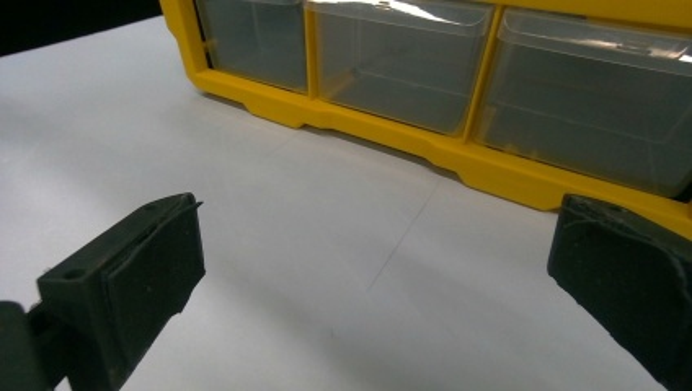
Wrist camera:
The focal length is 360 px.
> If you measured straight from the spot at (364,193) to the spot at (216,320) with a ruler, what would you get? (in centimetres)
11.7 cm
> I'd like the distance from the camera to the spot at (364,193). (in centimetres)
23.4 cm
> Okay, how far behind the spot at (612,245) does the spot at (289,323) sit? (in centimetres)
9.1 cm
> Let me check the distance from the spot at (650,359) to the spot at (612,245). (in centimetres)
2.2 cm
